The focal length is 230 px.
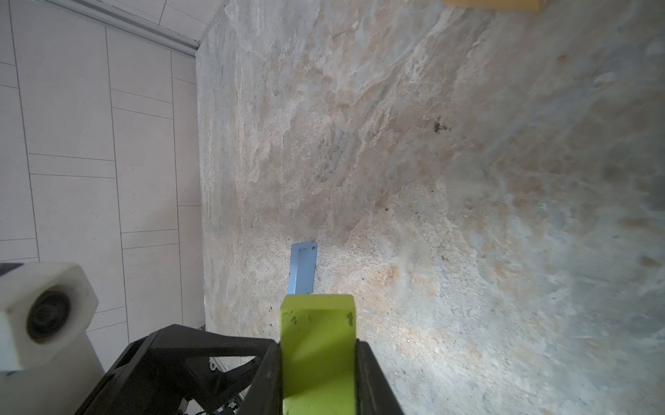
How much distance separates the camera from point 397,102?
19.4cm

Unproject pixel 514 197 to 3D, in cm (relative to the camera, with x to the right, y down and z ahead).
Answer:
(11.8, -1.5, 14.2)

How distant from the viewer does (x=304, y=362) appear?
0.293 feet

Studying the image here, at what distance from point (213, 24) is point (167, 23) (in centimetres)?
15.7

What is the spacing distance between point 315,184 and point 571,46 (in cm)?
21.0

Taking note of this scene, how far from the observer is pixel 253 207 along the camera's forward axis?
39.5 cm

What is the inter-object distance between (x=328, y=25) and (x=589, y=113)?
0.229m

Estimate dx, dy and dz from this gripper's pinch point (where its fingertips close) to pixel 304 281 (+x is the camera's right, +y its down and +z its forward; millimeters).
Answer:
(-19, 13, 182)

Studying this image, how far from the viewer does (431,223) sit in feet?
0.588

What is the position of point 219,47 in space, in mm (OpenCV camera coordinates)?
(-202, -331, 465)

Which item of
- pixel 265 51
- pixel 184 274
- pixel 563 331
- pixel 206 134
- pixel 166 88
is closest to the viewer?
pixel 563 331

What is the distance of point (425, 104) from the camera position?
17.7cm

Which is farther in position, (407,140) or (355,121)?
(355,121)

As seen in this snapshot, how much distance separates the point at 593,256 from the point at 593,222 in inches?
0.64

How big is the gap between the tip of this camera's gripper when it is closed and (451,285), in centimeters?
12.4

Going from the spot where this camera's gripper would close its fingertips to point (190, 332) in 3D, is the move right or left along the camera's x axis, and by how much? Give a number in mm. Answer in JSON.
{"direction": "left", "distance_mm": 84}

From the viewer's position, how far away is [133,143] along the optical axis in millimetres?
567

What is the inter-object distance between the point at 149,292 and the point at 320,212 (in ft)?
1.960

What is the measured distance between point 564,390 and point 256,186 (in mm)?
382

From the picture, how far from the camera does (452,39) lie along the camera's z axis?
16.1 cm

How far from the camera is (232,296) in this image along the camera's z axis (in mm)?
488

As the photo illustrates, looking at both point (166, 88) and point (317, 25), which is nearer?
point (317, 25)

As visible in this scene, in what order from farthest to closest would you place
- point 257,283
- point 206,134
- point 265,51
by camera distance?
point 206,134 → point 257,283 → point 265,51

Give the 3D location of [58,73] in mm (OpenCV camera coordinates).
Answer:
(-536, -292, 479)

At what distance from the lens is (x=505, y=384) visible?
5.92 inches

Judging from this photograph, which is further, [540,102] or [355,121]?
[355,121]

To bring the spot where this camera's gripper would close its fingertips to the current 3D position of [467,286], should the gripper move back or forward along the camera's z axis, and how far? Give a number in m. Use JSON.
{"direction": "forward", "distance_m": 0.069}
